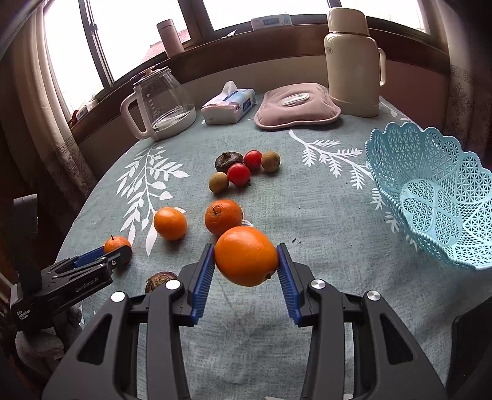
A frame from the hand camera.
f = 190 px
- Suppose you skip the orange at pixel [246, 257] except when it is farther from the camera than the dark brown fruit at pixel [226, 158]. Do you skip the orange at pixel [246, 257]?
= yes
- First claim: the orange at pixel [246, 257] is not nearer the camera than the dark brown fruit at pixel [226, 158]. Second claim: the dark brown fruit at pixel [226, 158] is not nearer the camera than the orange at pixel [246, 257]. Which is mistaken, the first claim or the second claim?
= the first claim
